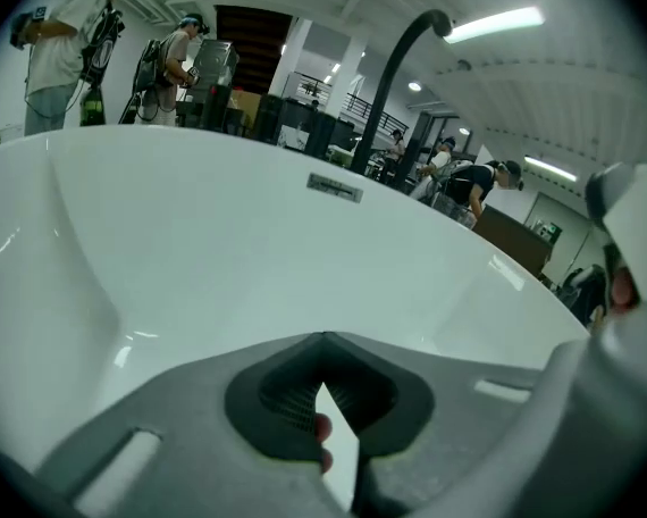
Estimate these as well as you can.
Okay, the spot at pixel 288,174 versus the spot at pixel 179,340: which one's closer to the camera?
the spot at pixel 288,174
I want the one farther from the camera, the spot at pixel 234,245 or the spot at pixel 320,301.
the spot at pixel 320,301
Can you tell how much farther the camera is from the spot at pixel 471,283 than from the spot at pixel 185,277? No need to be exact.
approximately 26 cm
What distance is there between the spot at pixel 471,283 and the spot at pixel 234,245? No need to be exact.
approximately 80 cm
